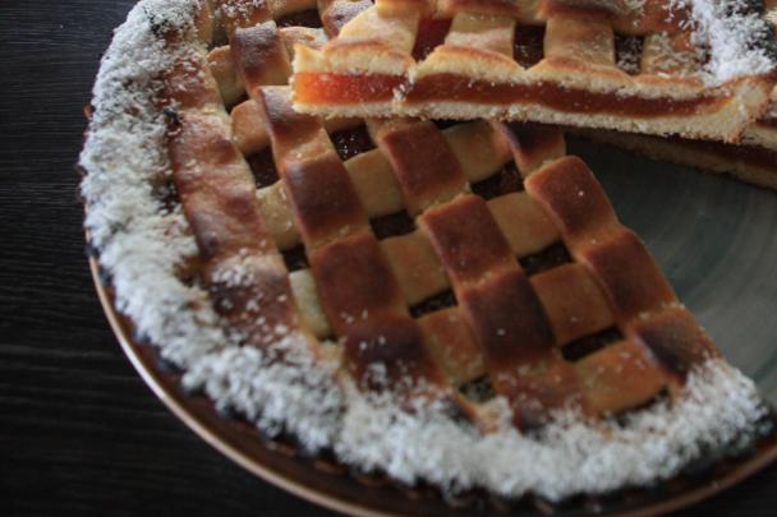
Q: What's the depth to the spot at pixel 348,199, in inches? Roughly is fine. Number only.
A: 13
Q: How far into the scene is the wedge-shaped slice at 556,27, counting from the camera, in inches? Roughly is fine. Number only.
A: 14
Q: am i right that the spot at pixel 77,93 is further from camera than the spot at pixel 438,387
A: Yes
